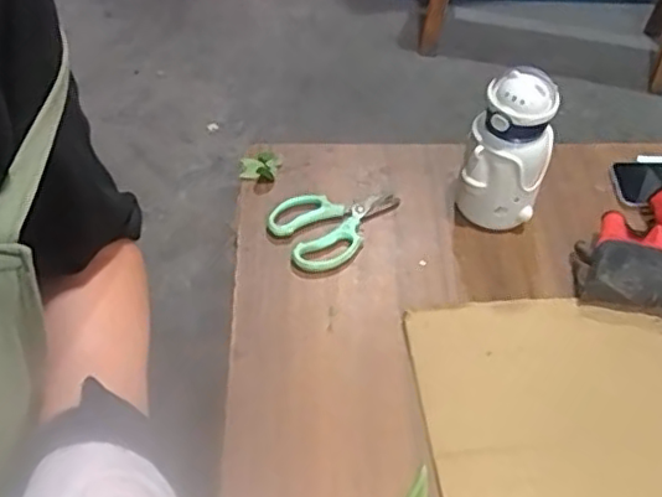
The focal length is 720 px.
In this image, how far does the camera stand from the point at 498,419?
2.183 ft

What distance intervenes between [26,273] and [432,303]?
20.98 inches

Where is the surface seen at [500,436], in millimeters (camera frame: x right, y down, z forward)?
(152, 168, 654)

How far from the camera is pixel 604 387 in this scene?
684 millimetres

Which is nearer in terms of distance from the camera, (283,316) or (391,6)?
(283,316)

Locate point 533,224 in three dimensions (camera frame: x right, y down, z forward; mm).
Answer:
(229, -27, 818)

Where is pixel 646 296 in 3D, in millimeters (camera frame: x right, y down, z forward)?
(314, 48, 723)

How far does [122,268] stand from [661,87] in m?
1.90

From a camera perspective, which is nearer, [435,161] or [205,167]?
[435,161]

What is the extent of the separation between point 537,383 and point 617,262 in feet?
0.50

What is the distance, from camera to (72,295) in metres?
0.36

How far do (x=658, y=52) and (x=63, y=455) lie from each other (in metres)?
2.09

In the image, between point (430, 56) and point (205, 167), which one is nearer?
point (205, 167)

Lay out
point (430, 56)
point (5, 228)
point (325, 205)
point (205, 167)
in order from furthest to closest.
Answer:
point (430, 56) → point (205, 167) → point (325, 205) → point (5, 228)

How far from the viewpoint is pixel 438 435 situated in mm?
655

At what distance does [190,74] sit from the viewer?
6.747ft

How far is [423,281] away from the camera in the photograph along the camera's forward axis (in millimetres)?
773

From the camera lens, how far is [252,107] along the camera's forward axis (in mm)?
1956

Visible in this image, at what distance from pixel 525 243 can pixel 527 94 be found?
0.598ft

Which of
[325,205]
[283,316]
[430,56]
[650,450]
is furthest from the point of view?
[430,56]

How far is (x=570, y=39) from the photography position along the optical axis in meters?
2.11

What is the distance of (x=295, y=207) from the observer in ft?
2.70

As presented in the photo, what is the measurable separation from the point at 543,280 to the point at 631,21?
1707mm
